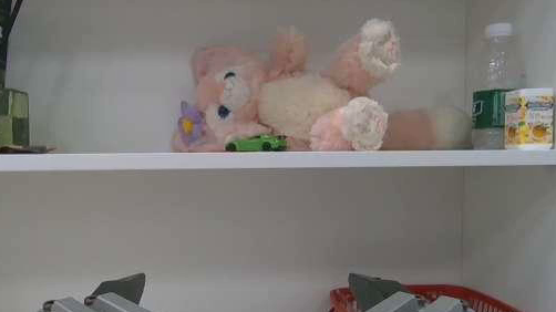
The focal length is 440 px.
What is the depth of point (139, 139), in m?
0.713
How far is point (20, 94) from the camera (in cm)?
59.0
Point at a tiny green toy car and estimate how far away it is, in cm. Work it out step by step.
Position in the image: (257, 143)
Opposite edges: (228, 143), (286, 143)
Span in the image = 286 - 228 = 58 px
Actual span ≈ 7.5 cm
Distance = focal length · actual span / span in the image = 440 · 7.5 / 58 = 56.9 cm
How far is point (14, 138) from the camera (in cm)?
57.8
